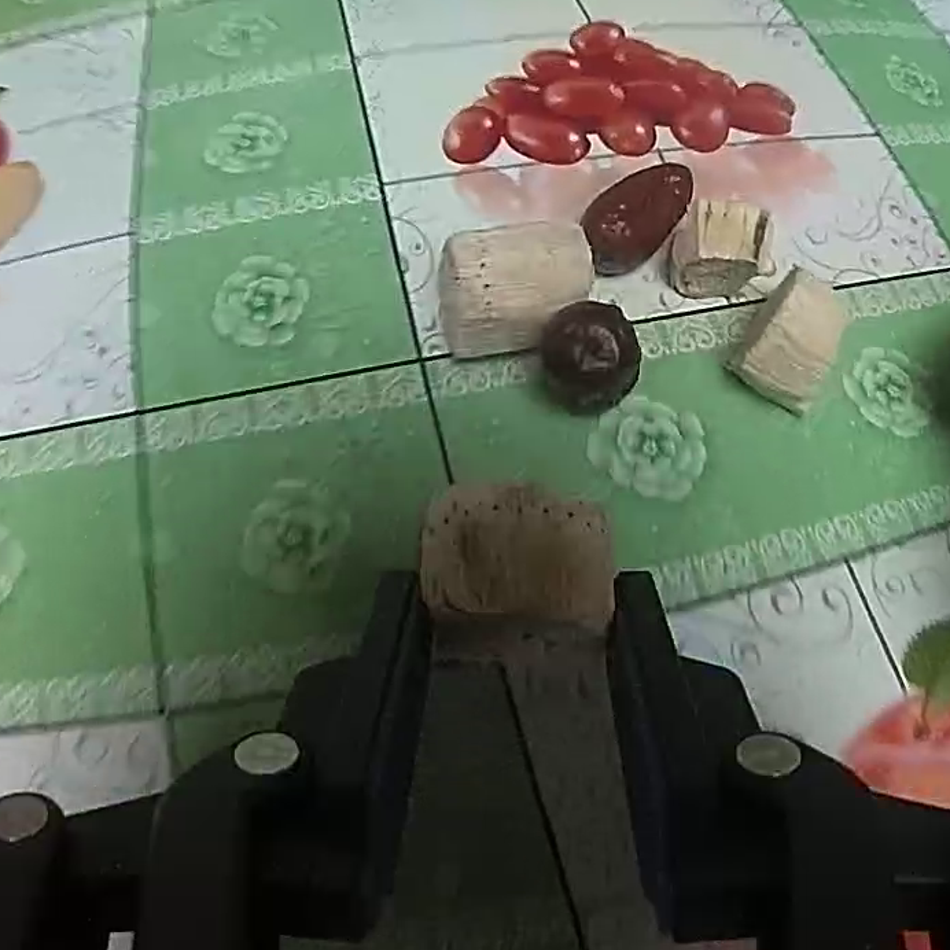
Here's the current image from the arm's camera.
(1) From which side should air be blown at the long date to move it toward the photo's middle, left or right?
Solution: right
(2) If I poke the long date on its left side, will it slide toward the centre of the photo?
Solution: no
